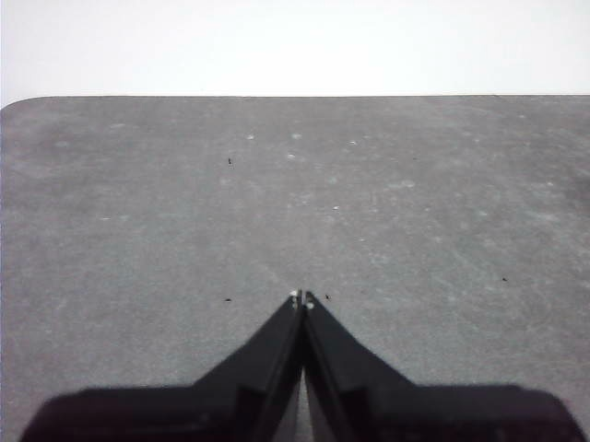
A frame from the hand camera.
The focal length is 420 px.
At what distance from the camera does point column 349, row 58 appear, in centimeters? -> 73.6 cm
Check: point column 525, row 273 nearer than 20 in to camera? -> yes
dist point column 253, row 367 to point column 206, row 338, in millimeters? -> 202 mm
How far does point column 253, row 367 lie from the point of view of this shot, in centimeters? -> 8.5 cm
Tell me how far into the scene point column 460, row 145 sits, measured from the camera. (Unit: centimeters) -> 58.6 cm
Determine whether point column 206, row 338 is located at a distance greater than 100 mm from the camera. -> yes
